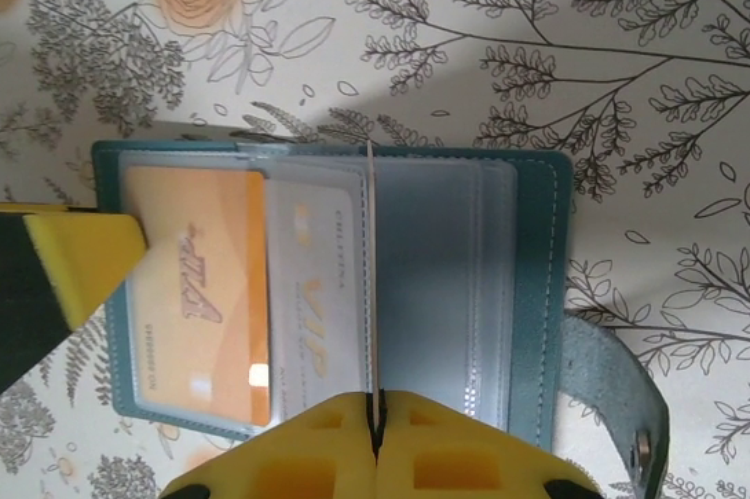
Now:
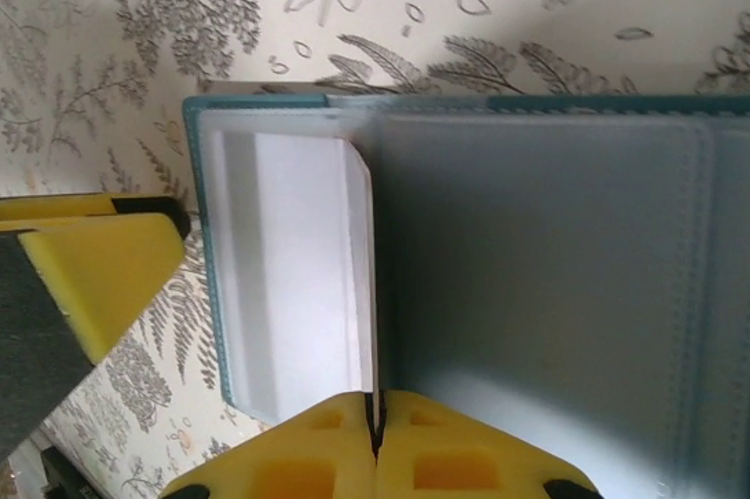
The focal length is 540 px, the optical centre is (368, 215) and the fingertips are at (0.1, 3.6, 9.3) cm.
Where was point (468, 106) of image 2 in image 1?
[346, 152]
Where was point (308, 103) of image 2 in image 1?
[220, 148]
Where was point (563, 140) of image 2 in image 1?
[404, 173]
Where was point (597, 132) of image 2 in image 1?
[423, 169]
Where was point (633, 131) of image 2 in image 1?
[442, 168]
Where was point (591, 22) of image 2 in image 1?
[417, 105]
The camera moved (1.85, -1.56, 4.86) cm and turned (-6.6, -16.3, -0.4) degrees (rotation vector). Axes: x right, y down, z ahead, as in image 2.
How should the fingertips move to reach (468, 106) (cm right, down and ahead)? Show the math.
Match in image 1: (346, 152)
Lens distortion: small
With the camera's turn undone = (346, 152) rotated by (6.6, 16.3, 0.4) degrees = (504, 85)
Shift in x = 504 - 468 = 36 px
Pixels from centre = 504 - 368 = 136 px
Depth = (focal length * move right - pixels from centre * move ahead) / shift = (540 * 1.85 - 136 * 4.86) / 36 = (999 - 660.96) / 36 = 338.04 / 36 = 9.4 cm
Right of the camera = (x - centre x) * depth / focal length = (468 - 368) * 9.4 / 540 = 1.7 cm
Down from the camera = (y - centre y) * depth / focal length = (106 - 215) * 9.4 / 540 = -1.9 cm
Offset = (right, down, depth) - fingertips = (1.7, -1.9, 9.4) - (0.1, 3.6, 9.3) = (1.6, -5.5, 0.1) cm
Between the fingers? no
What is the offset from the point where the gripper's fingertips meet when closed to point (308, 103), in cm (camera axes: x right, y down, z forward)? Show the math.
Match in image 1: (220, 148)
Lens distortion: small
With the camera's turn undone = (220, 148) rotated by (6.6, 16.3, 0.4) degrees = (377, 86)
Shift in x = 377 - 308 = 69 px
Pixels from centre = 377 - 368 = 9 px
Depth = (focal length * move right - pixels from centre * move ahead) / shift = (540 * 1.85 - 9 * 4.86) / 69 = (999 - 43.74) / 69 = 955.26 / 69 = 13.8 cm
Right of the camera = (x - centre x) * depth / focal length = (308 - 368) * 13.8 / 540 = -1.5 cm
Down from the camera = (y - centre y) * depth / focal length = (103 - 215) * 13.8 / 540 = -2.9 cm
Offset = (right, down, depth) - fingertips = (-1.5, -2.9, 13.8) - (0.1, 3.6, 9.3) = (-1.6, -6.5, 4.5) cm
Between the fingers? no
